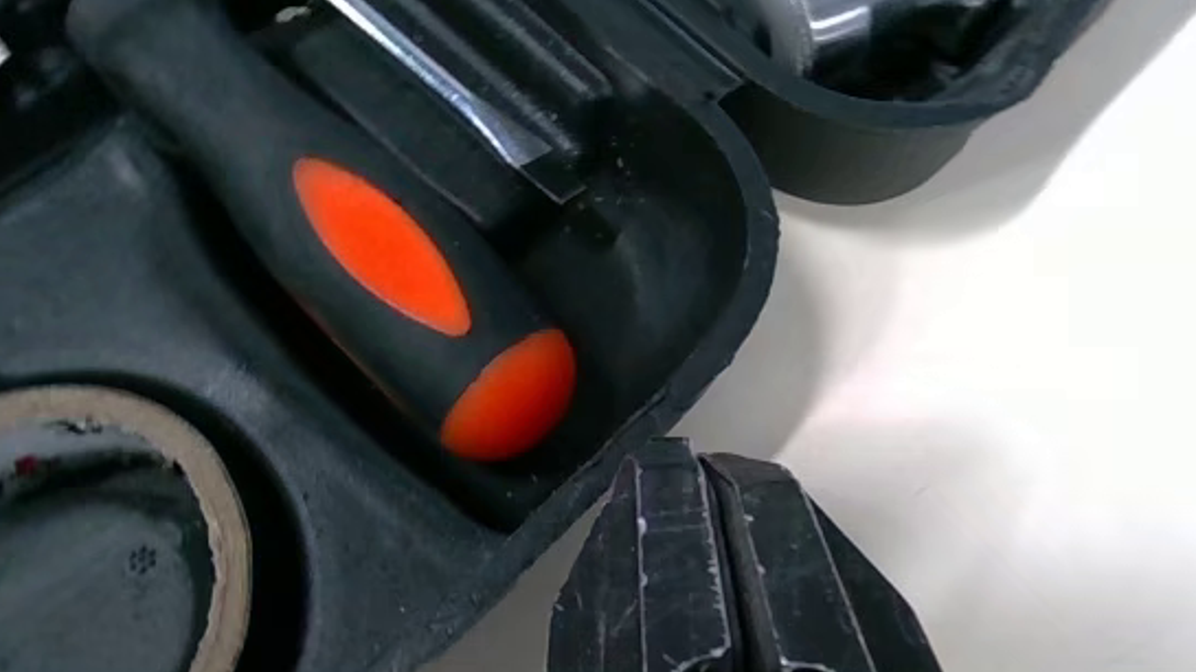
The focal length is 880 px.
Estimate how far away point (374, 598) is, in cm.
12.1
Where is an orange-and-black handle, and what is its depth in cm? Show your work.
Position in the image: (385, 277)
Edges: (263, 263), (382, 149)
Span in the image = √((382 − 263)² + (263 − 149)²) = 165 px
True span ≈ 2.4 cm
Depth = focal length × true span ÷ span in the image = 880 × 2.4 ÷ 165 = 12.8 cm
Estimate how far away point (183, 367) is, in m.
0.131
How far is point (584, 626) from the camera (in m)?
0.072
